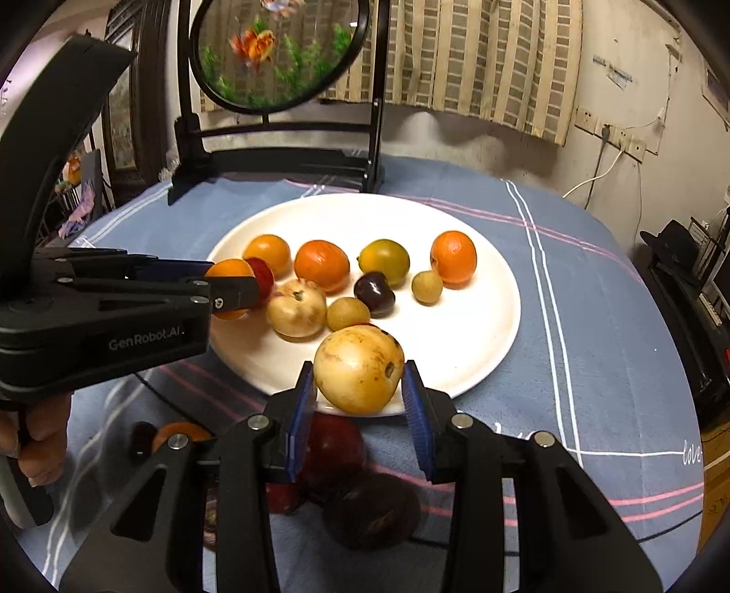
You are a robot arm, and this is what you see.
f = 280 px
1. How distant is the surface at x=316, y=79 from the surface at x=170, y=273? Roughly is fine. Spell it out.
Thirty-three centimetres.
2. depth of the surface at x=514, y=398
Roughly is fine. Spell it out.
Sixteen centimetres.
3. in the picture how much farther away the surface at x=316, y=79 is than the surface at x=233, y=391
Roughly is fine. Spell it out.
Thirteen centimetres.
4. From this vantage point, how far off is the surface at x=249, y=432? Roughly is fine. Spell it out.
Seven centimetres.
5. I want to know how far the surface at x=409, y=463 is from the camera. Roughly is fine. Spell it out.
Fourteen centimetres.
6. Next, the distance between the surface at x=249, y=432 and the surface at x=233, y=391. Roughly is fine. Spell it out.
Eleven centimetres.
7. What's the distance from my viewpoint to the surface at x=157, y=425? Roughly is fine. Spell it out.
Fourteen centimetres.
